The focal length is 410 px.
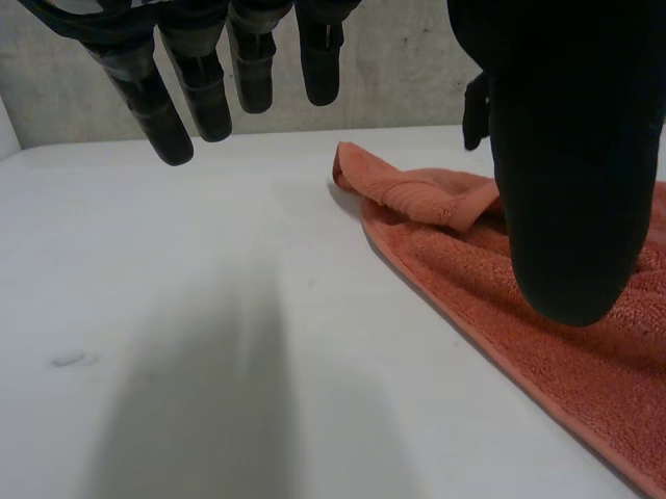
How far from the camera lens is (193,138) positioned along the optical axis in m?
0.712

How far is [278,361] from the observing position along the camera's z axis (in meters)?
0.231

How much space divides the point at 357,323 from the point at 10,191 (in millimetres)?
482

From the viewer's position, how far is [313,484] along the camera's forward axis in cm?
16.8

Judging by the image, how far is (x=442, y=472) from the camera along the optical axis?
0.173m

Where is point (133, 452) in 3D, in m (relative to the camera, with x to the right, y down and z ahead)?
(-0.089, 0.089, 0.180)

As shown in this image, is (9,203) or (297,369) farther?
(9,203)

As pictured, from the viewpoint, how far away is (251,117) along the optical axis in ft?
2.407

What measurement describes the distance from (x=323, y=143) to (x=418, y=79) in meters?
0.244

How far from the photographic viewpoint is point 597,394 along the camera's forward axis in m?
0.207

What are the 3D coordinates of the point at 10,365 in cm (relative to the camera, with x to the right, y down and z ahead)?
(-18.3, 6.4, 22.9)

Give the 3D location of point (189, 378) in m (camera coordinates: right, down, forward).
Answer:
(-0.078, 0.068, 0.219)

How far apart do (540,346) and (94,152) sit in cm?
68.2

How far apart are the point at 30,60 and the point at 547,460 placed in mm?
828

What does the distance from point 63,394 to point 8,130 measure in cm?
63.7

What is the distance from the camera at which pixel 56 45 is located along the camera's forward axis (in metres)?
0.631

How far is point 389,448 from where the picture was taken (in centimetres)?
18.3

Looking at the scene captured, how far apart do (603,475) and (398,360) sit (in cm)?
10.4

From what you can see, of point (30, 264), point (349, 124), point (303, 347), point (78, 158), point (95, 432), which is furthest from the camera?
point (349, 124)

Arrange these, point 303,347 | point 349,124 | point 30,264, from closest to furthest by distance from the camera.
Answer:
point 303,347 → point 30,264 → point 349,124

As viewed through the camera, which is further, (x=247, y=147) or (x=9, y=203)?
(x=247, y=147)

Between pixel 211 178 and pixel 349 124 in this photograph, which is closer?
pixel 211 178

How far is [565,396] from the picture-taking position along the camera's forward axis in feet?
0.677
